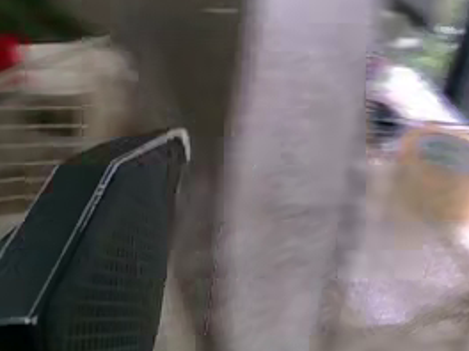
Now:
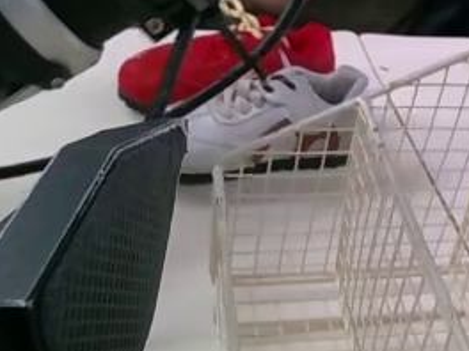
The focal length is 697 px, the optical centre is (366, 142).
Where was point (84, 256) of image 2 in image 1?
on the gripper
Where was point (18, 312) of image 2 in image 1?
on the gripper
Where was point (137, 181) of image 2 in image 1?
on the gripper
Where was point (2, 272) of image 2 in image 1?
on the gripper
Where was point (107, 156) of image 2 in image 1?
on the gripper
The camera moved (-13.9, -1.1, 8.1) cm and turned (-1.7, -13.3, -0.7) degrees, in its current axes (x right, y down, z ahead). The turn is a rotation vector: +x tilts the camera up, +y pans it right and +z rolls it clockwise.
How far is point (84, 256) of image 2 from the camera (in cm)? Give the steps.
Match in image 1: it moves with the camera, so can't triangulate
Depth ≈ 6.7 cm
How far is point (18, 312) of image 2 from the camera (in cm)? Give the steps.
Match in image 1: it moves with the camera, so can't triangulate
Depth ≈ 5.8 cm
